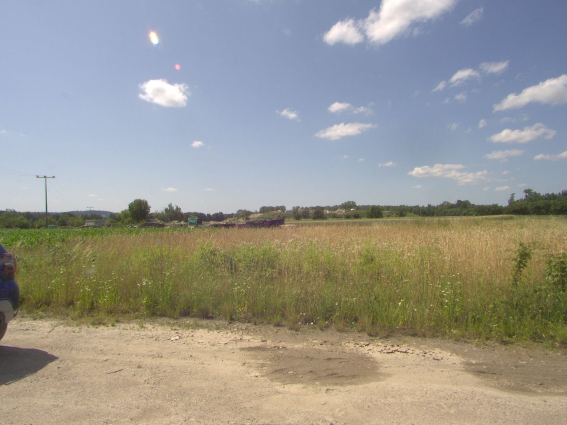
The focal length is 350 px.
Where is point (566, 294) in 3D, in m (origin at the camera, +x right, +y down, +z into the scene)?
(3.66, 1.03, 4.69)

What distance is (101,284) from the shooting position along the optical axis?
22.7 ft

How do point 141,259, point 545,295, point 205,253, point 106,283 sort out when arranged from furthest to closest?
point 205,253
point 141,259
point 106,283
point 545,295

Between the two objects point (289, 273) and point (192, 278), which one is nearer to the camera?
point (289, 273)

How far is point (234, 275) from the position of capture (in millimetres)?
6704

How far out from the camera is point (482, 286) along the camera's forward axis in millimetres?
5486

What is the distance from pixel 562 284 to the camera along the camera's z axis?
17.7ft

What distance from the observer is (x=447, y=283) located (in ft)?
18.5

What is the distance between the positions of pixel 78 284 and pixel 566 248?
8898mm

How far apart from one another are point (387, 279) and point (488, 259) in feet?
5.97

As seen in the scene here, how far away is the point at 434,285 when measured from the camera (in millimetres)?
5952

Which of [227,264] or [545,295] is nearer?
[545,295]

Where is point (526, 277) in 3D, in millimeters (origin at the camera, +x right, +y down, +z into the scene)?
(3340, 866, 4965)

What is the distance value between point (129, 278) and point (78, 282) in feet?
2.92

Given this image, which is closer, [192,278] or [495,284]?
[495,284]

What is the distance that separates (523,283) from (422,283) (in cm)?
132

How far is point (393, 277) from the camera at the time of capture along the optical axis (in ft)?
18.6

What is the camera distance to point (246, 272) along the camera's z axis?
21.4 ft

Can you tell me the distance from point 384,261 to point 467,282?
1295 mm

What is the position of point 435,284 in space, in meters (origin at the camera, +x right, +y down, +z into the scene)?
(2.60, 1.20, 6.11)

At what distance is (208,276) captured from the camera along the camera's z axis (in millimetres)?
7608

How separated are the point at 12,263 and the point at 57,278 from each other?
368 centimetres

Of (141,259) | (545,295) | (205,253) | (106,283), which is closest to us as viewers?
(545,295)
